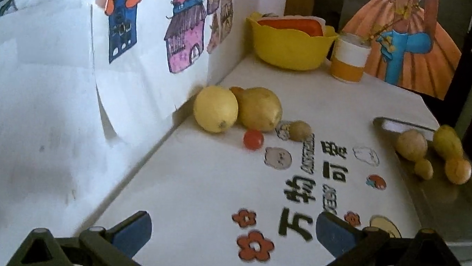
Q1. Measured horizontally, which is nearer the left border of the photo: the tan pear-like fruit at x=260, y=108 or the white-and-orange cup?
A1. The tan pear-like fruit

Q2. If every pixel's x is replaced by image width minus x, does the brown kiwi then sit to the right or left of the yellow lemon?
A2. Left

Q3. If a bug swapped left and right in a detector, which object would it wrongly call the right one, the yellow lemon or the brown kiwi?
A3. The yellow lemon

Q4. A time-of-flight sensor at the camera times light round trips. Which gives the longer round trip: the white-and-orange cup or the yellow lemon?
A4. The white-and-orange cup

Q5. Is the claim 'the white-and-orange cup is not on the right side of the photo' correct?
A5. No

